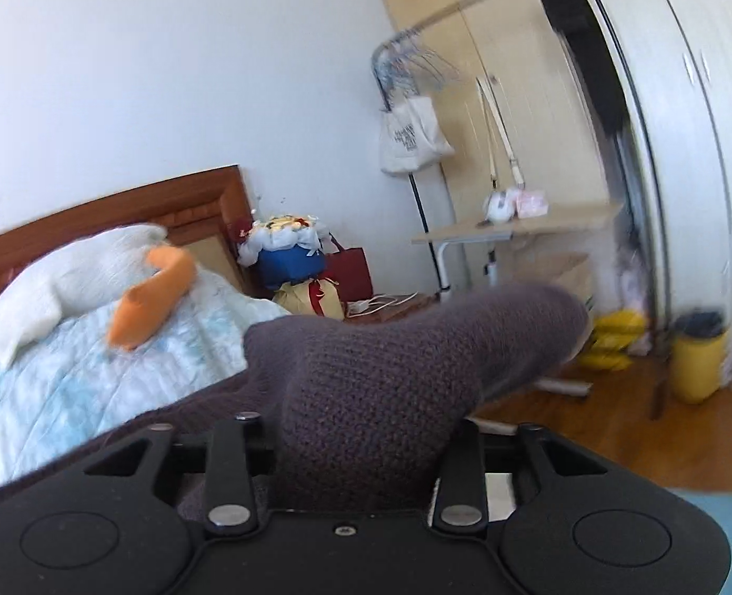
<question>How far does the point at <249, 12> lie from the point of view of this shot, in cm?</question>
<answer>approximately 118 centimetres</answer>
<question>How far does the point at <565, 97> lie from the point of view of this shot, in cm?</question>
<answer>approximately 134 centimetres</answer>
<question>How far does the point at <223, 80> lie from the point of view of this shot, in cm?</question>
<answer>approximately 114 centimetres</answer>
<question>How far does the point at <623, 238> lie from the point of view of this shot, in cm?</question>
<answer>approximately 136 centimetres</answer>
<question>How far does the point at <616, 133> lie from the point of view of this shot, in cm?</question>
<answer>approximately 97 centimetres</answer>
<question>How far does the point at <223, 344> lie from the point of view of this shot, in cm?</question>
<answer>approximately 45 centimetres</answer>
